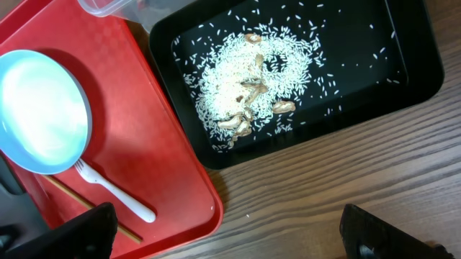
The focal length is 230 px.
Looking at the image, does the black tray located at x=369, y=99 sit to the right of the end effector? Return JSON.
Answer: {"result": true}
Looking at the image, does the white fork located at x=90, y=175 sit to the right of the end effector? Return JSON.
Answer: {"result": false}
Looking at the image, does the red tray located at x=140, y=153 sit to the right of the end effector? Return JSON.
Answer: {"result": false}
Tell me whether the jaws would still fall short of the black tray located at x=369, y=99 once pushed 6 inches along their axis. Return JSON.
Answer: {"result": true}
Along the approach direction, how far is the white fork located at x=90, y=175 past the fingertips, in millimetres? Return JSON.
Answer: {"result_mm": 225}
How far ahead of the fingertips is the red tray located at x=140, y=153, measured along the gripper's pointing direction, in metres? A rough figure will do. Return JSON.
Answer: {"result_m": 0.23}
